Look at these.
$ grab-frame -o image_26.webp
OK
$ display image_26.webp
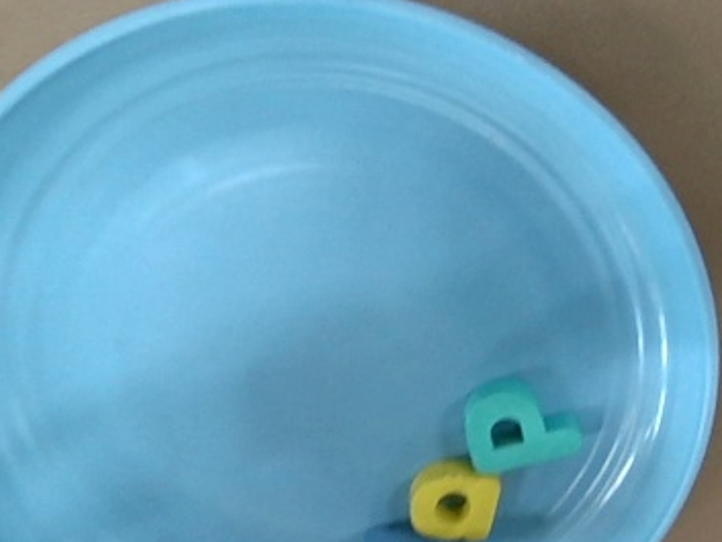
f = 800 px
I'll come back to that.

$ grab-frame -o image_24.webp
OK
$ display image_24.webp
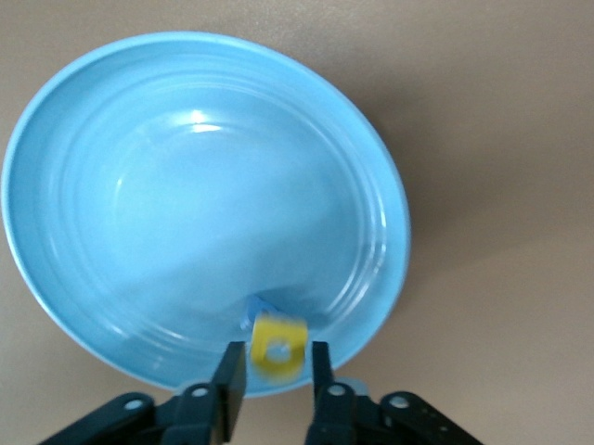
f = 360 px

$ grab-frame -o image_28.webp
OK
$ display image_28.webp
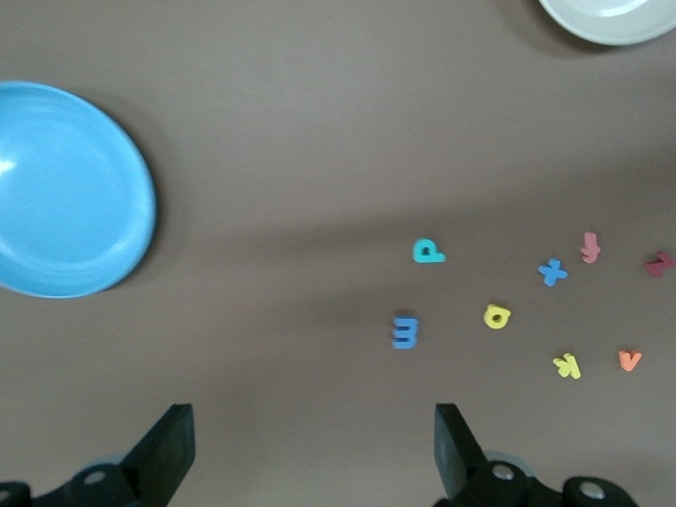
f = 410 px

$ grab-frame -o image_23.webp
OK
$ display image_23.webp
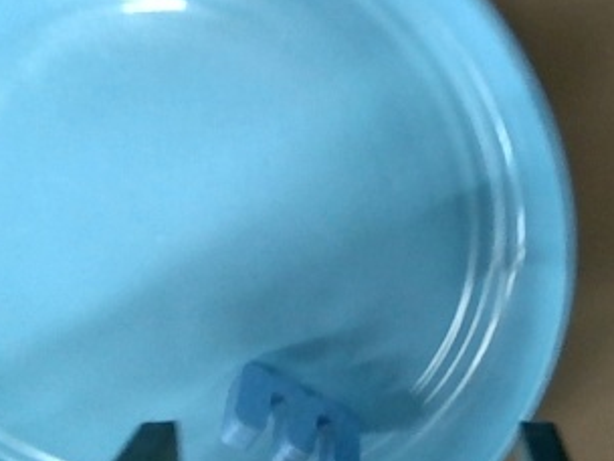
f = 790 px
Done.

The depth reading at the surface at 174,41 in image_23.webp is 17.6 cm.
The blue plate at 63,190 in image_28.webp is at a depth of 39.4 cm.
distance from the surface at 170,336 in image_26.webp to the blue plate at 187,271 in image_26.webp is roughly 1.8 cm
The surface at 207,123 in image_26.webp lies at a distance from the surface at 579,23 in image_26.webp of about 8.8 cm.
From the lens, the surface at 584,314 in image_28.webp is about 47.0 cm away.
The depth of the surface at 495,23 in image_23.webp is 14.8 cm.
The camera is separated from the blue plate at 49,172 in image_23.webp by 19.3 cm.
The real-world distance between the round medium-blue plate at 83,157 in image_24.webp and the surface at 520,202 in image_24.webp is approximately 22.6 cm.
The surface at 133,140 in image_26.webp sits 19.1 cm from the camera.
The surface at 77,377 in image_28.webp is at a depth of 45.0 cm.
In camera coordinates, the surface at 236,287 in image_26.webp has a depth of 20.4 cm.
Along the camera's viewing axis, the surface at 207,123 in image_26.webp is 19.0 cm out.
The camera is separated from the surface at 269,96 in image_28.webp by 38.9 cm.
